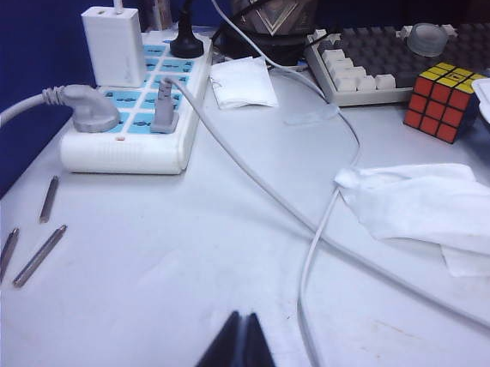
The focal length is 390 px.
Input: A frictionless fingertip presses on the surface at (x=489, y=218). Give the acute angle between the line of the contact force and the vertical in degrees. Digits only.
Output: 68
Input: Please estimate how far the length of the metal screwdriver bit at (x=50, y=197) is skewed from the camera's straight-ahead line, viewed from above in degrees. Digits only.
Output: 10
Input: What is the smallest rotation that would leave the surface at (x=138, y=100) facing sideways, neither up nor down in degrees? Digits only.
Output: 89
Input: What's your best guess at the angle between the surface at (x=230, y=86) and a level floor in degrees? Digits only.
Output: 6
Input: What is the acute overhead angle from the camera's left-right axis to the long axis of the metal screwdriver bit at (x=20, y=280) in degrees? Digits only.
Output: 79
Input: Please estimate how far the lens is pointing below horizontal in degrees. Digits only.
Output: 40
